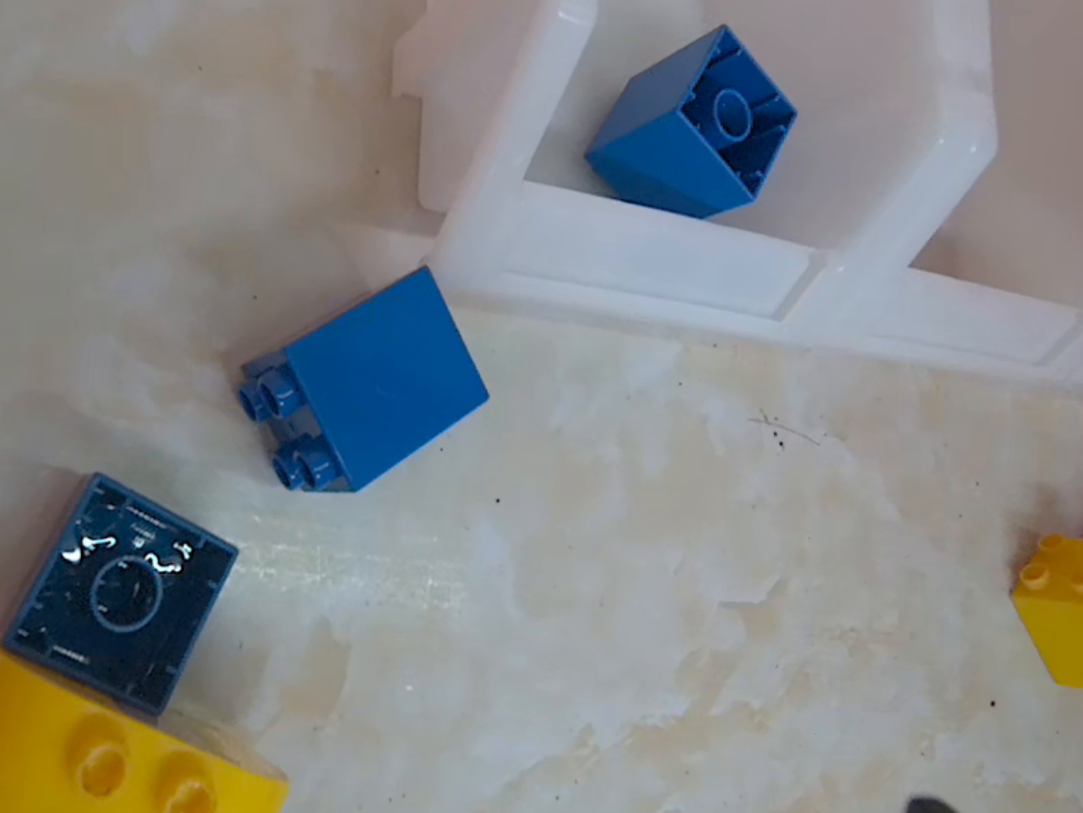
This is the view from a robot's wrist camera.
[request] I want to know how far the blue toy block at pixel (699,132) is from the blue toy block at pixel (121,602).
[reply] 166 mm
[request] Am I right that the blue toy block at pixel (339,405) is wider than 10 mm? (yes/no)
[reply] yes
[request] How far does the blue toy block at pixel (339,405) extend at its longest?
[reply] 48 mm
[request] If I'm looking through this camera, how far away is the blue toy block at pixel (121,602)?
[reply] 178 mm
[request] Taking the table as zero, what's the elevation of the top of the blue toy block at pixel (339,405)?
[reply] 31 mm
